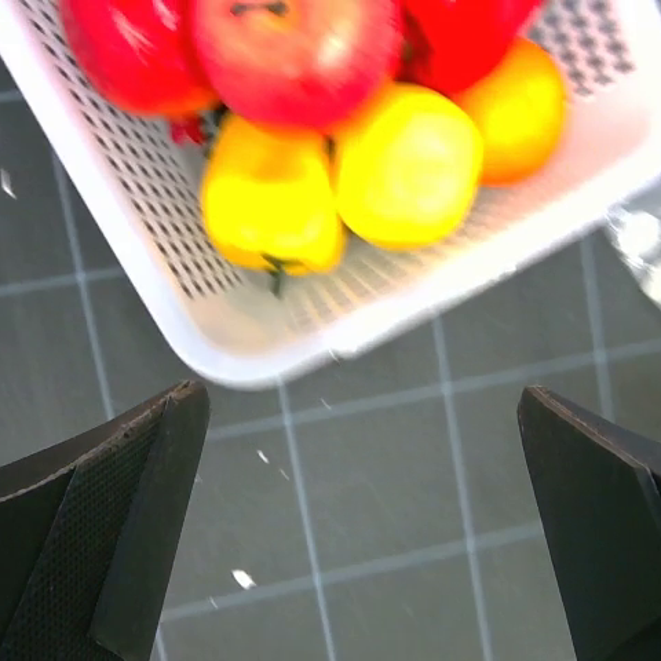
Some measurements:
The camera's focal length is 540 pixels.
What about the red fruit at (288, 62), within 10 inches of the jaw tips? (yes/no)
Answer: Yes.
For the white basket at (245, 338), what's the left/right correction for the gripper in inches? Positive means right.
Answer: -2.2
Depth of the white basket from the viewer in inches?
Answer: 9.7
